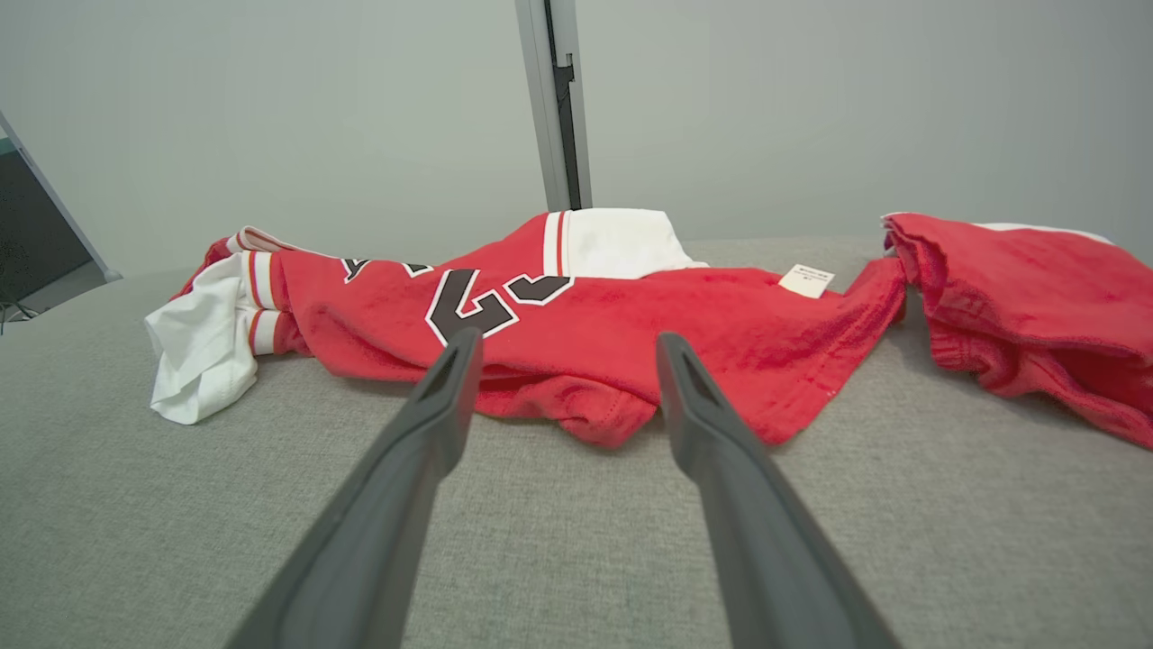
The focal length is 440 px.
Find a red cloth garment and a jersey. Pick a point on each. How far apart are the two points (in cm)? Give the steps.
Red cloth garment: pixel (1039, 294), depth ~ 21.1 cm
Jersey: pixel (570, 291), depth ~ 25.5 cm
Offset in the image plane ~ 23.5 cm
Depth offset = 25.5 - 21.1 = 4.4 cm
Distance = sqrt(offset in the image plane**2 + depth offset**2) = sqrt(23.5**2 + 4.4**2) = 23.9 cm
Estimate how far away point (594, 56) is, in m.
0.578
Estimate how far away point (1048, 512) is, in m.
0.156
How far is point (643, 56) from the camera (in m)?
0.569
